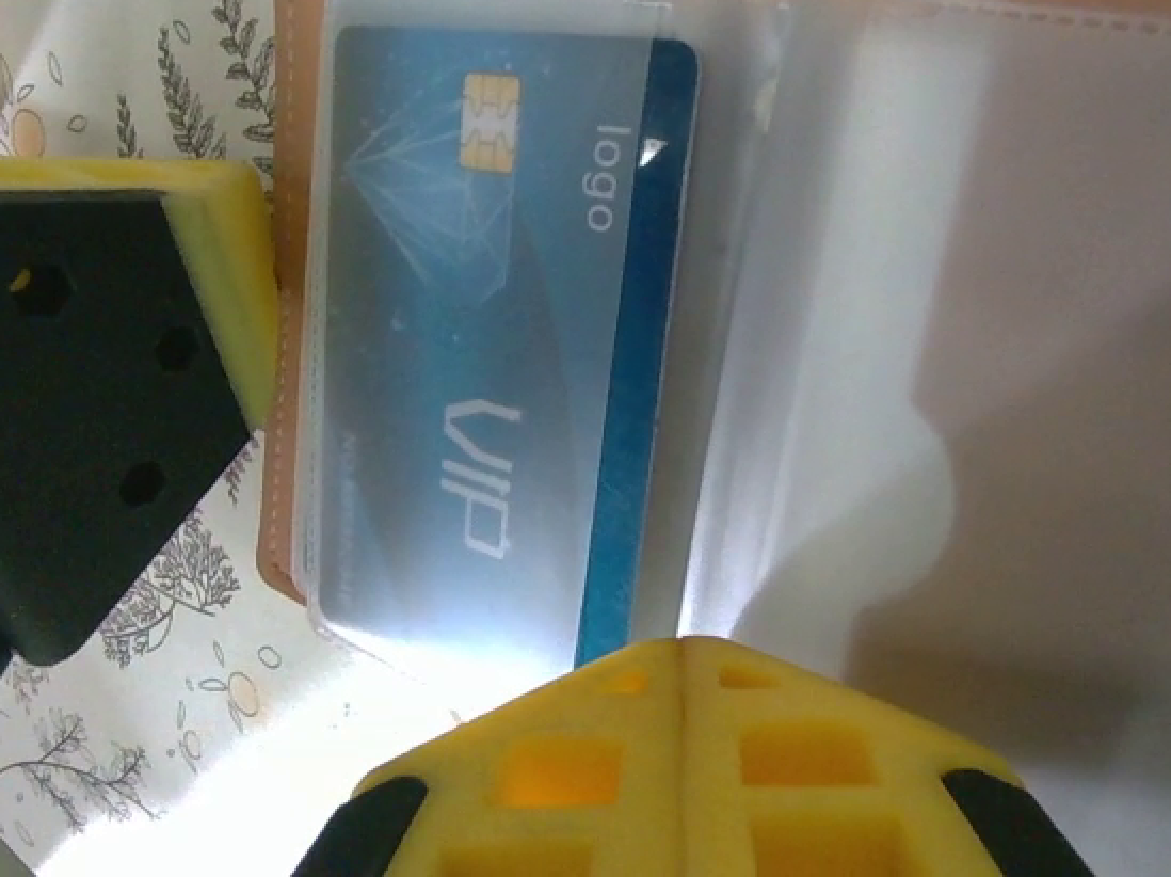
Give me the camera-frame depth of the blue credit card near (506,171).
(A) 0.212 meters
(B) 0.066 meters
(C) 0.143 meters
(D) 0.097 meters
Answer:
(D)
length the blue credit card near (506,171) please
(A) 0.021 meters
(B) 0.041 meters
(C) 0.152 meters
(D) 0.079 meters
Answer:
(D)
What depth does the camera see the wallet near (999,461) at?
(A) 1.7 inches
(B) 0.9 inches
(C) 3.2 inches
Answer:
(C)
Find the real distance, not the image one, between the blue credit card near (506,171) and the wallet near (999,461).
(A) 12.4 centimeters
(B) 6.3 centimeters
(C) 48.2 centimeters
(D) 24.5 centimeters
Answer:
(B)
